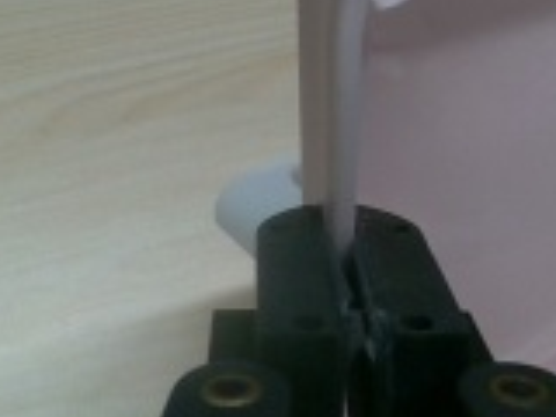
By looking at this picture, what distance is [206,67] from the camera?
326mm

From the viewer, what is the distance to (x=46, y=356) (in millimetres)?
285

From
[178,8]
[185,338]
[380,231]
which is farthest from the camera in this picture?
[178,8]

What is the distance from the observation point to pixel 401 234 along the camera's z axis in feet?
0.356

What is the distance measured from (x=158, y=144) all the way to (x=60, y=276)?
0.220 feet

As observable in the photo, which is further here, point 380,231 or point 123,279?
point 123,279

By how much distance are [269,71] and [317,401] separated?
10.34 inches

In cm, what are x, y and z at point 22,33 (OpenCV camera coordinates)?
(-10.7, -7.3, 31.4)

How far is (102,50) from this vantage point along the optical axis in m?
0.318

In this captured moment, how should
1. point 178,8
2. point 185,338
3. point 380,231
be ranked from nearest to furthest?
point 380,231
point 185,338
point 178,8

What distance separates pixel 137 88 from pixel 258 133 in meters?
0.055

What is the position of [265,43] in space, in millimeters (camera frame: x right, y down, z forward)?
(-5, -72, 333)

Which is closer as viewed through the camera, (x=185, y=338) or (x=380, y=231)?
(x=380, y=231)

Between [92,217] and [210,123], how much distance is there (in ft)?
0.208

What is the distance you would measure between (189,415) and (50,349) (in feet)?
0.765

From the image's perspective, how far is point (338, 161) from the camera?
105 millimetres

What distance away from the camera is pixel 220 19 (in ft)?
1.090

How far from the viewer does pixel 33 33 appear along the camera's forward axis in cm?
31.5

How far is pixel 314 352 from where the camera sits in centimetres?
8.0

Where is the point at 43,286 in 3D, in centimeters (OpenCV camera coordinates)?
(-9.1, 3.0, 29.1)

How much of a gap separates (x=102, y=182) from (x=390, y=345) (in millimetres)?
241

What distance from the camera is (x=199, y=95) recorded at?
322 mm
